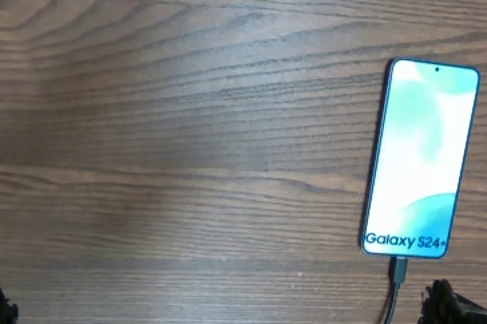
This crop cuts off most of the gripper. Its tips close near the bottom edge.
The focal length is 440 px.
what depth is the phone at (430, 89) at
Answer: About 33.6 cm.
For alignment with the phone at (430, 89), what lateral step should the arm take?
Answer: Right 16.2 cm.
